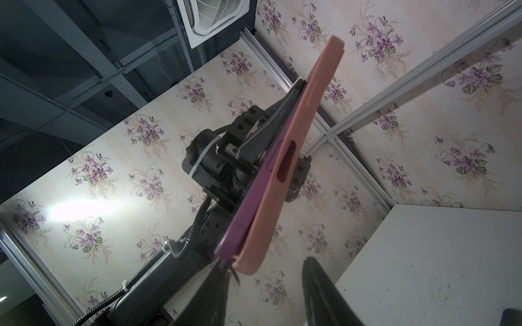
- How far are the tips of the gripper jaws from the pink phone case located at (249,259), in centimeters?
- 1.8 centimeters
